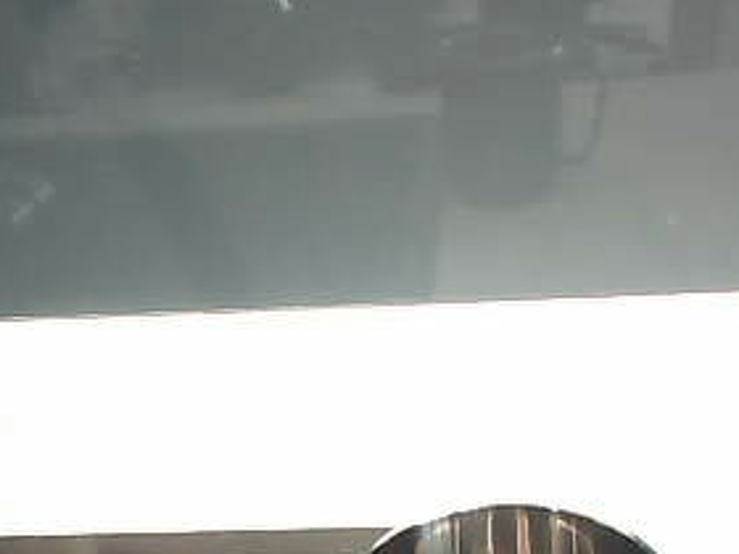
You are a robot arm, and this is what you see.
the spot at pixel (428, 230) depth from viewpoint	0.597 metres
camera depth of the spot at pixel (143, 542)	0.518 metres
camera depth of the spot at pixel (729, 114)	0.565 metres
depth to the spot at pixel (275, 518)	0.534 metres
